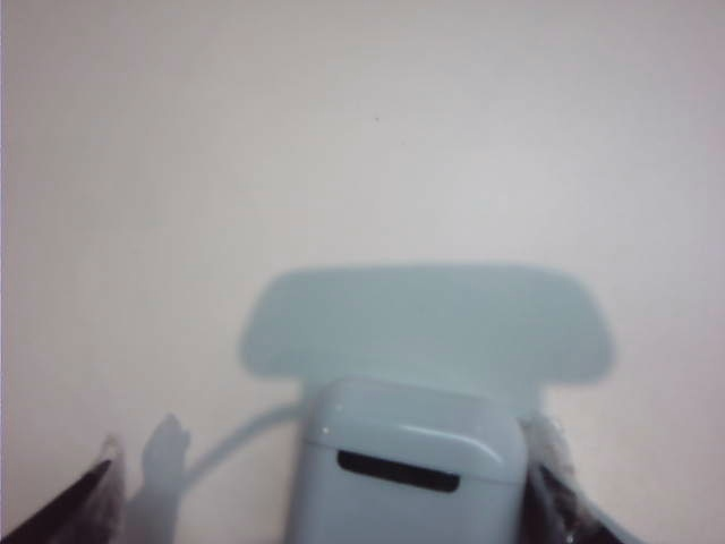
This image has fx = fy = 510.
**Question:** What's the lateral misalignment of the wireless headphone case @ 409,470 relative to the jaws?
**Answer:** right: 1.6 cm

